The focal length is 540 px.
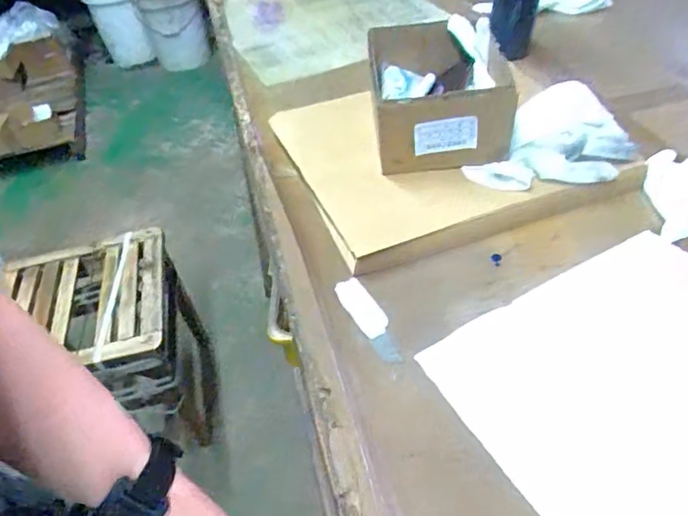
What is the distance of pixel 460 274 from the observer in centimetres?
55.5

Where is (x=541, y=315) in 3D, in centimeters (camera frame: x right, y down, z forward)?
(18.7, 5.5, 51.6)

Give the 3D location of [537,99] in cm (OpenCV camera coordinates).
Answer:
(24.8, -20.3, 69.7)

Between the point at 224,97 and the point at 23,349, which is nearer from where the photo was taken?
the point at 23,349

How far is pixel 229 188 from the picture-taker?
1.813 m

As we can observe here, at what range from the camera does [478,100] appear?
1.859 ft

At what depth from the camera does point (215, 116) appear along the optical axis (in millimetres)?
2064

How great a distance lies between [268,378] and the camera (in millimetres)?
1464

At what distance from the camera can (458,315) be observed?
0.512 m

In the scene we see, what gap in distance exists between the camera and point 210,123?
2.066 m

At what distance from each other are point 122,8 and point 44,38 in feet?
1.217

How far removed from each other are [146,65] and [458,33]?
2245 millimetres

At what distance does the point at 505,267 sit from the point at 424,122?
0.578 ft

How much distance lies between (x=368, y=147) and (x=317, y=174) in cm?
9.3

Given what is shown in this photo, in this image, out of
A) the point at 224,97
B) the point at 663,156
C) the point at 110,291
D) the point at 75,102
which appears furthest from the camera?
the point at 75,102

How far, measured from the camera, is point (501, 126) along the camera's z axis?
0.594 meters

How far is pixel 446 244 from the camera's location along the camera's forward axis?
57.7 cm

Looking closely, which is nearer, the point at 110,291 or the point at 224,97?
the point at 110,291

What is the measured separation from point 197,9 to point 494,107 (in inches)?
72.53

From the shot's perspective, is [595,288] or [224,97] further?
[224,97]

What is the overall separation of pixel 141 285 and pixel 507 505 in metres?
1.004

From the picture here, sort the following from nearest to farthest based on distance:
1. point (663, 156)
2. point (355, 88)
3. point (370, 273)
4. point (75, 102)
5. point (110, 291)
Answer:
point (370, 273) < point (663, 156) < point (355, 88) < point (110, 291) < point (75, 102)

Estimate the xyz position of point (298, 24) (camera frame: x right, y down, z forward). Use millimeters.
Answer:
(-78, -405, 942)
